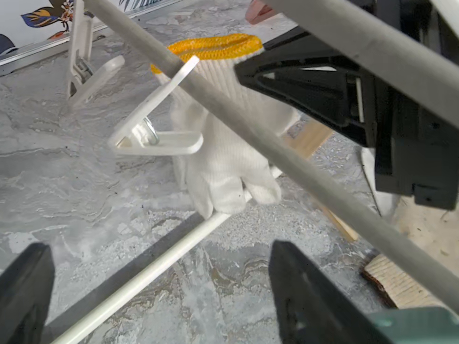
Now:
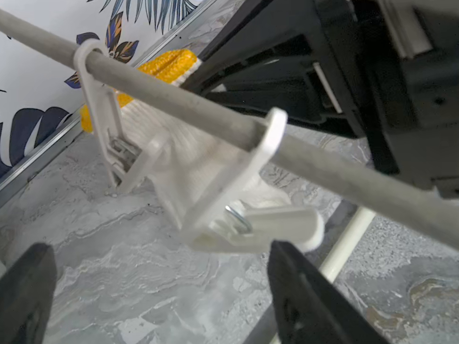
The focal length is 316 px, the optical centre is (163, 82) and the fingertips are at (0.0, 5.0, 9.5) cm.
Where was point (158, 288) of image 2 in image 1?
[53, 215]
